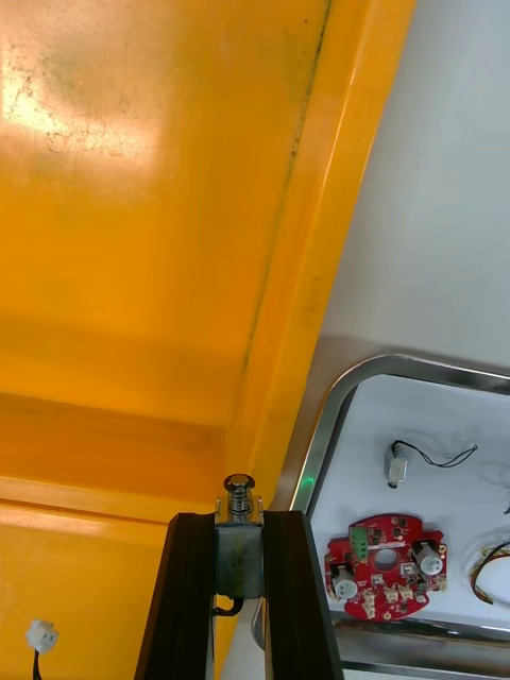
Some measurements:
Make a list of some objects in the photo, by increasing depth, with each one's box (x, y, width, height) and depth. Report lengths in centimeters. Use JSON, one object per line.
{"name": "yellow plastic bin", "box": [0, 0, 413, 680], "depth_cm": 22.3}
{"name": "small motor with wires", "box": [386, 439, 92, 50], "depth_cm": 27.5}
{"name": "red circuit board", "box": [325, 514, 122, 108], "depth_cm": 31.1}
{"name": "small motor with wires", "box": [470, 539, 40, 66], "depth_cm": 31.7}
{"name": "metal tray", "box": [291, 355, 219, 323], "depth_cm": 32.9}
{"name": "white connector", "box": [26, 619, 32, 34], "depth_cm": 33.0}

